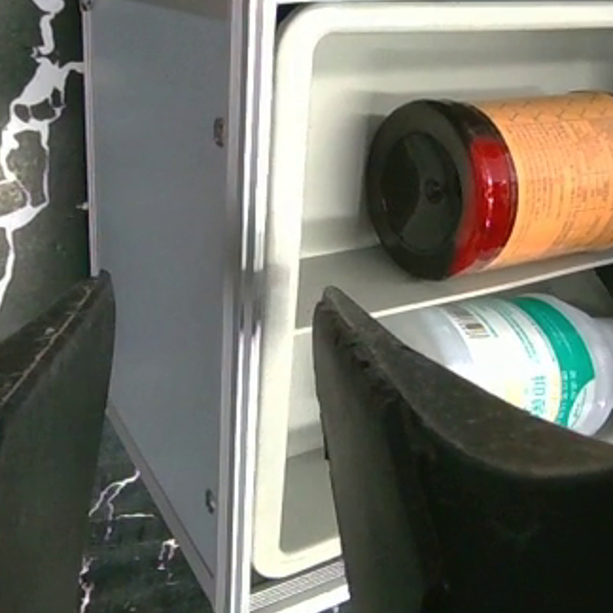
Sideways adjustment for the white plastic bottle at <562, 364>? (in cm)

right 9.5 cm

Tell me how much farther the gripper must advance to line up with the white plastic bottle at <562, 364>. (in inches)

about 0.6 in

